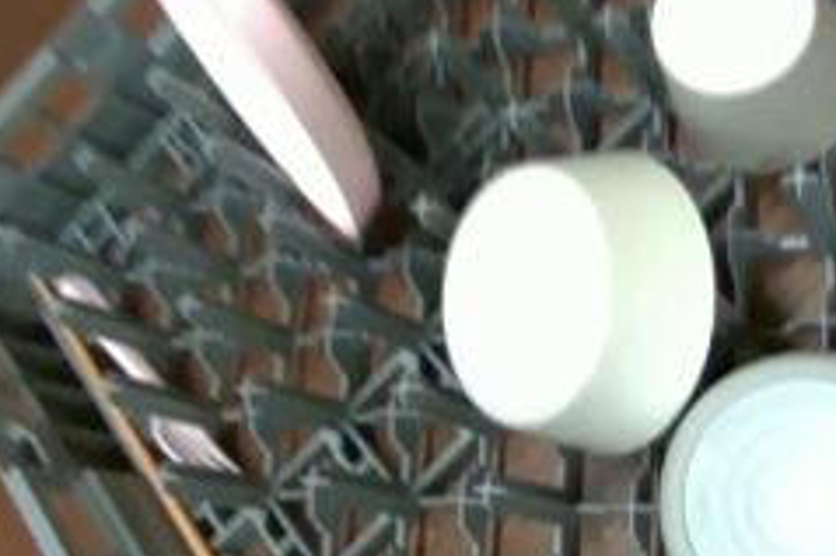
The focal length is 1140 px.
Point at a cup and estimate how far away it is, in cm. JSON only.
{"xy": [575, 288], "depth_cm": 39.6}
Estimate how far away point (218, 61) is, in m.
0.54
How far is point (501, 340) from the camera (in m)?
0.42
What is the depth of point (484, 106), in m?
0.55
